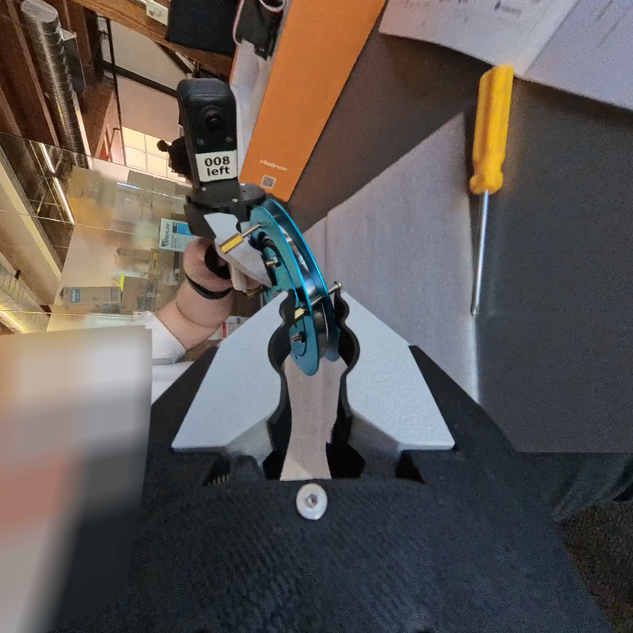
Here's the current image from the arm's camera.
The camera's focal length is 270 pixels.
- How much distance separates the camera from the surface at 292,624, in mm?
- 37 mm
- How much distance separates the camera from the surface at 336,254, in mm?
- 299 mm
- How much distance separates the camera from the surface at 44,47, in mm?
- 3568 mm
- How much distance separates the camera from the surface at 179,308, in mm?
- 484 mm
